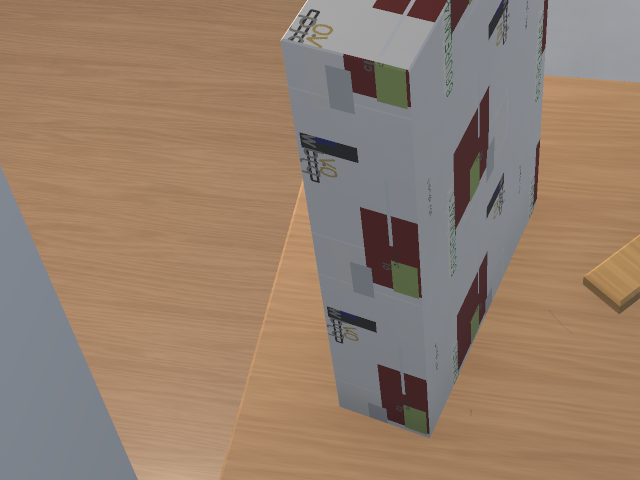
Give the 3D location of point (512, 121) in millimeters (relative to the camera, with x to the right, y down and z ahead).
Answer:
(104, -64, 696)

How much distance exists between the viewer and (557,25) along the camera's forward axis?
1324 millimetres

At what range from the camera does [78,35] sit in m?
2.132

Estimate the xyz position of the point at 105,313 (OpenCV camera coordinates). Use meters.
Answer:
(-0.295, 0.101, 1.774)

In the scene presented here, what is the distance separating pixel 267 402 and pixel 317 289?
0.279ft

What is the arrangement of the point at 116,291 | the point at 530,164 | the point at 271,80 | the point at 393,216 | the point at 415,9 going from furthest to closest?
1. the point at 271,80
2. the point at 116,291
3. the point at 530,164
4. the point at 393,216
5. the point at 415,9

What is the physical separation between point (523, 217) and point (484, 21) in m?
0.237

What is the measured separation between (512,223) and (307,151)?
237mm

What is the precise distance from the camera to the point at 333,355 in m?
0.704

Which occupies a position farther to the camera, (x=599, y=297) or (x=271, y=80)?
(x=271, y=80)

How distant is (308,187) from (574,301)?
0.827ft

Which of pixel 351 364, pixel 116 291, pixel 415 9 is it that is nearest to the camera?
pixel 415 9

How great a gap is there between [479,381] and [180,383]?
0.987 meters

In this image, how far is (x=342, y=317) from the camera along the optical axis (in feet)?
2.194

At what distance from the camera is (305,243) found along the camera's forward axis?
0.825 metres

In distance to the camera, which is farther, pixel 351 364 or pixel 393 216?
pixel 351 364

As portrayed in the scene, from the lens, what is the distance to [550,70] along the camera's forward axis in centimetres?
137.6

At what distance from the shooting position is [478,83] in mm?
606

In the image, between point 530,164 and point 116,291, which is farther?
point 116,291

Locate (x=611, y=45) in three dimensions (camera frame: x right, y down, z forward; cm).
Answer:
(30.1, -20.1, 133.1)

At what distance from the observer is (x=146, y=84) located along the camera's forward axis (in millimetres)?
2045

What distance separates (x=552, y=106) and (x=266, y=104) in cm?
114.6

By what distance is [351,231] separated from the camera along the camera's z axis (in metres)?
0.605
